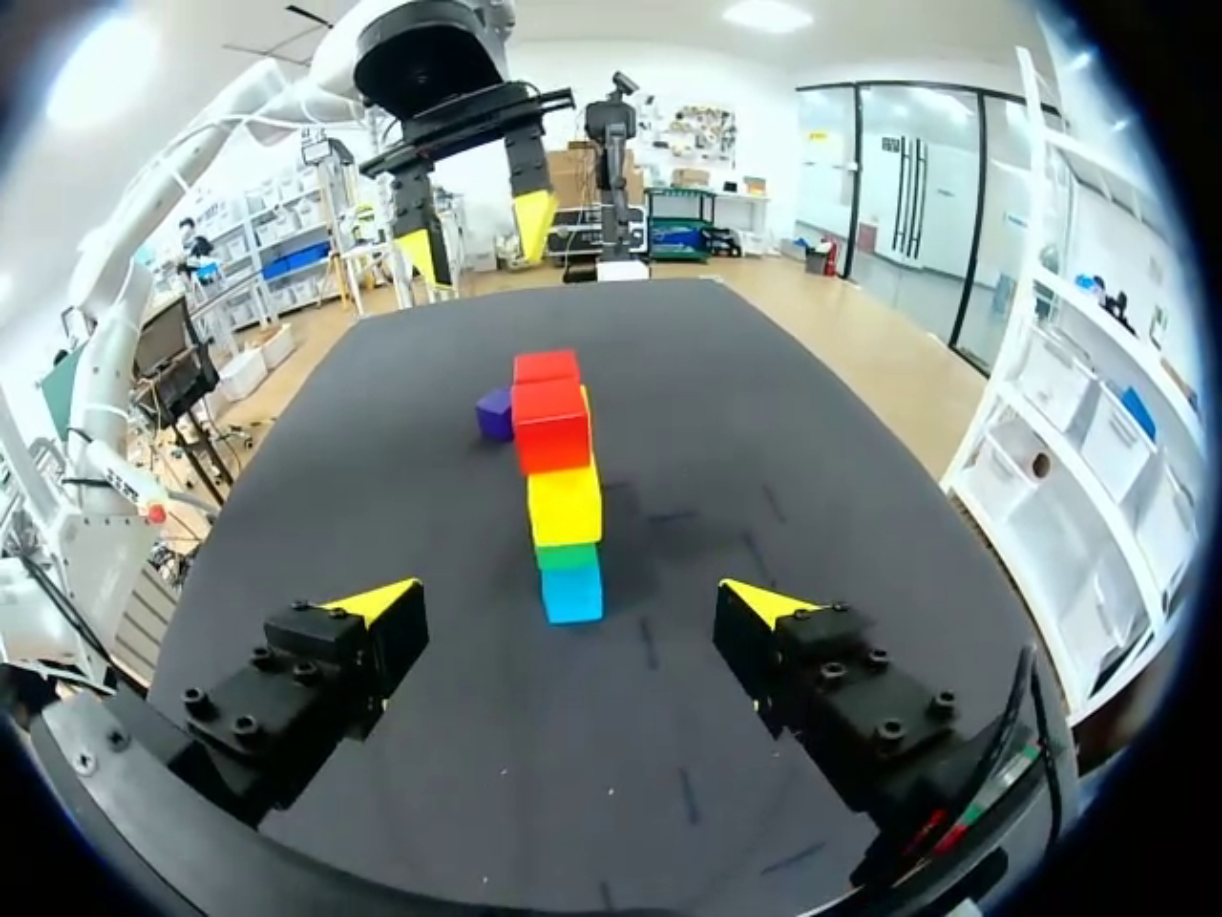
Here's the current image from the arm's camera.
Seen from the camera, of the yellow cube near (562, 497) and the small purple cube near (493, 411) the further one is the small purple cube.
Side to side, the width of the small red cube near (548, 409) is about 3.1 centimetres.
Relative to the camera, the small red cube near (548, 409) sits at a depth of 16.3 centimetres.
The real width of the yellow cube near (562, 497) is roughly 3.0 centimetres.
